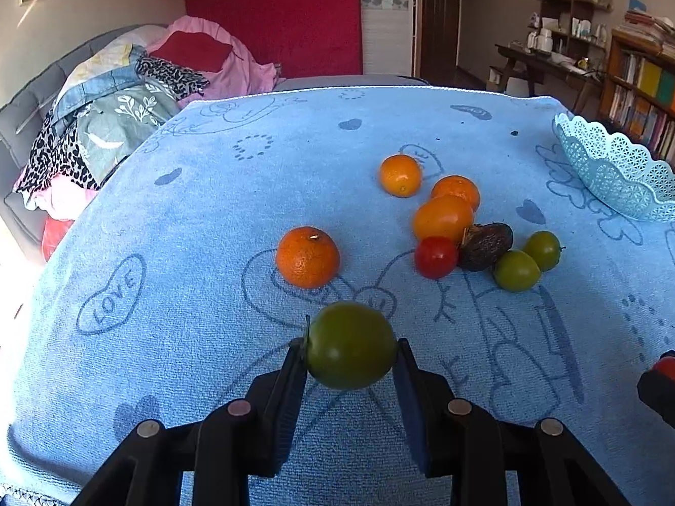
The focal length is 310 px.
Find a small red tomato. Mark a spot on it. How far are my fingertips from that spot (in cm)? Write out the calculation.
Where the fingertips would meet: at (348, 350), depth ~ 13.1 cm
Small red tomato: at (435, 257), depth ~ 18.8 cm
Ahead = object depth - fingertip depth = 18.8 - 13.1 = 5.7 cm
Right of the fingertips ~ 5.3 cm
Down from the fingertips ~ -4.2 cm
Distance = sqrt(ahead**2 + right**2 + down**2) = sqrt(5.7**2 + 5.3**2 + (-4.2)**2) = 8.8 cm
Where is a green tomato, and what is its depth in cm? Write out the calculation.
Position in the image: (351, 345)
Edge pixels: (308, 344), (396, 348)
Size in pixels = sqrt((396 - 308)**2 + (348 - 344)**2) = 88 px
Physical size ~ 3.1 cm
Depth = focal length * physical size / size in pixels = 310 * 3.1 / 88 = 10.9 cm
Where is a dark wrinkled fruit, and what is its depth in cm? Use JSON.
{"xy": [487, 245], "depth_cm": 18.2}
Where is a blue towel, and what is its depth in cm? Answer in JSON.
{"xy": [190, 289], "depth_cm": 19.3}
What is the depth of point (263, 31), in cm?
229.1
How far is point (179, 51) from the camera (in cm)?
121.7
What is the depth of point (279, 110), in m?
0.420
